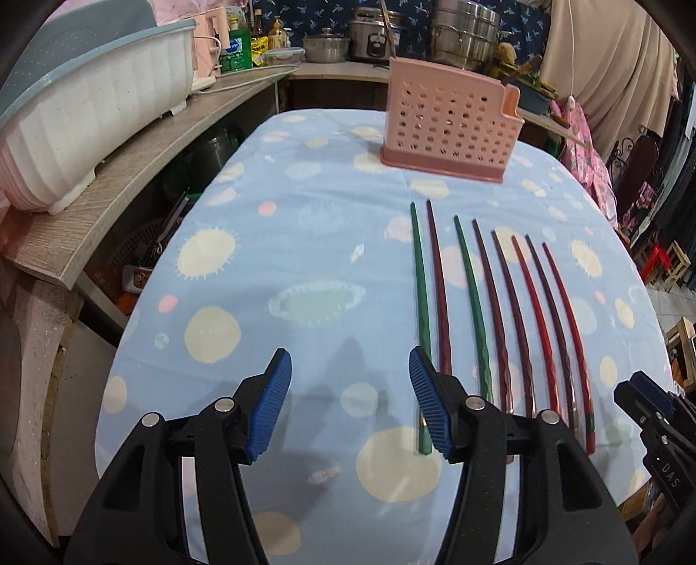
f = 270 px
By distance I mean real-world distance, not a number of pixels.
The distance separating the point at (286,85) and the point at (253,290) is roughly 859 mm.
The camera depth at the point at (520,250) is 245 mm.
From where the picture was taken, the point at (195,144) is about 518 mm away.
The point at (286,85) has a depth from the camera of 718 mm.
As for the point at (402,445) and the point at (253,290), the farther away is the point at (253,290).
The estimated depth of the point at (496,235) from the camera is 256 mm.
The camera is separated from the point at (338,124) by 414 mm.
